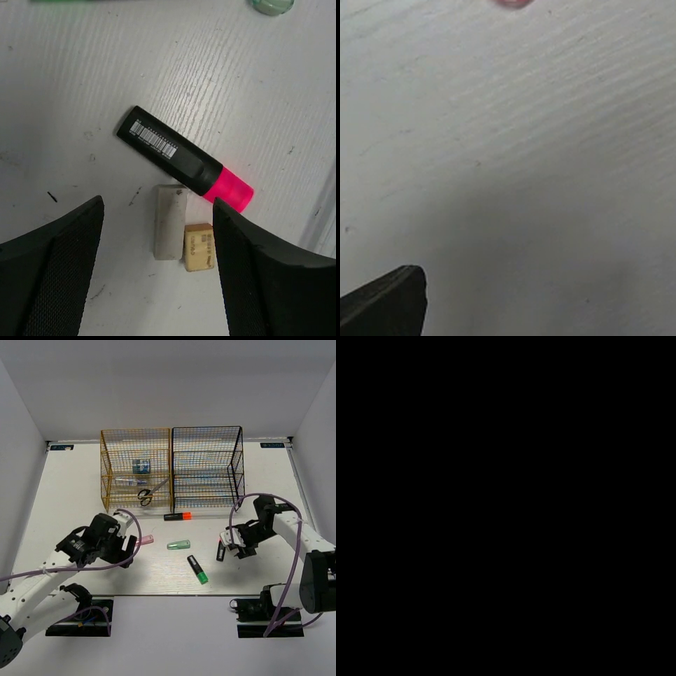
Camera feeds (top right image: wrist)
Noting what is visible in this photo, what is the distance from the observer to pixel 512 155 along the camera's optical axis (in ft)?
0.696

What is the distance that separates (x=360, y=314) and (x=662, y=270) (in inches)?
5.77

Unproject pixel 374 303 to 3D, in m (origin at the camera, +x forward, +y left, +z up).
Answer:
(0.118, 0.027, -0.028)

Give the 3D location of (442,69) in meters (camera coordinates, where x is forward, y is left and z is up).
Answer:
(0.205, 0.022, 0.034)

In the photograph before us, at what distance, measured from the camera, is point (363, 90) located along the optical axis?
8.16 inches

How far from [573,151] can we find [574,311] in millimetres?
68

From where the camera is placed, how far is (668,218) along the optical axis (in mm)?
217

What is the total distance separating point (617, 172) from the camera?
0.213m

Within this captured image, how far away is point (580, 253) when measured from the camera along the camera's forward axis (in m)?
0.221

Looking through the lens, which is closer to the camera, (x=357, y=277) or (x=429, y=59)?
(x=429, y=59)

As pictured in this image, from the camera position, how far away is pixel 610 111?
0.681 ft

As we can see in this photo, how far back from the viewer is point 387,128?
0.690ft

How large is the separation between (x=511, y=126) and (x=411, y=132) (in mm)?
36

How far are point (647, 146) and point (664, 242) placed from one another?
41 millimetres

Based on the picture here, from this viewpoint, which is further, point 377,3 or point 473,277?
point 473,277

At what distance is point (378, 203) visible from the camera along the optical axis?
21.7 centimetres

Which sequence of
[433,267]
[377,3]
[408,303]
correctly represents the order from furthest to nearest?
[433,267]
[377,3]
[408,303]

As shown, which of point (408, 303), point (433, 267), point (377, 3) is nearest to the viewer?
point (408, 303)

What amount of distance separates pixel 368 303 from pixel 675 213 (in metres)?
0.140

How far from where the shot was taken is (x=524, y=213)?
0.218 meters

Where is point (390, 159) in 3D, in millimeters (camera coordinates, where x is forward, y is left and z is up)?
(213, 43, 3)

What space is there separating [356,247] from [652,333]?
0.128m

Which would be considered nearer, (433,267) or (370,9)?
(370,9)
